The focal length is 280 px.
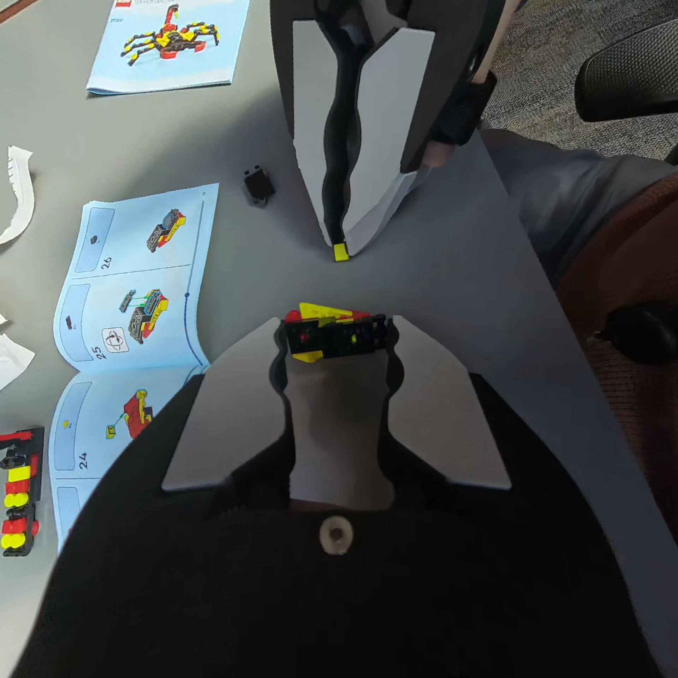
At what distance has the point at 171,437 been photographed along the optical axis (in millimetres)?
70

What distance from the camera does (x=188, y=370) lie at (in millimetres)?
175

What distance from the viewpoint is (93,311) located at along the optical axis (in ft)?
0.61

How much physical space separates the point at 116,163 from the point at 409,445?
299 mm

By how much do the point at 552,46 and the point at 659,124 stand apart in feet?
1.36

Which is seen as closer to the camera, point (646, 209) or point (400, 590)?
point (400, 590)

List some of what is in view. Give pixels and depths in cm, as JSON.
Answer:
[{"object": "open blue instruction booklet", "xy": [139, 293], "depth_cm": 18.3}, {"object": "grey table", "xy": [422, 279], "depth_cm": 16.3}]

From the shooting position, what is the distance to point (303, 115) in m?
0.13

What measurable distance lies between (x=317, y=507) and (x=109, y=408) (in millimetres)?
139

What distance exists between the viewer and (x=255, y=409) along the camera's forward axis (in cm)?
7.8

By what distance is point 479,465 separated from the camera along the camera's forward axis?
65 millimetres

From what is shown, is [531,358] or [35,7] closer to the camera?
[531,358]

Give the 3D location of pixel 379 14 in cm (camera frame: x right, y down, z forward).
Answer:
(1.6, -13.0, 11.4)

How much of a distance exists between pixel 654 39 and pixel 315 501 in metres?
0.48

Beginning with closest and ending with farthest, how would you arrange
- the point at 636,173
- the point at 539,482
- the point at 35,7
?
1. the point at 539,482
2. the point at 636,173
3. the point at 35,7

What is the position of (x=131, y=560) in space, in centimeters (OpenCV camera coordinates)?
(-3.6, 3.8, 4.9)

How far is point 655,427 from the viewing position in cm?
13.4

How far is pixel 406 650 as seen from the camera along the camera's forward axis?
3.8 centimetres
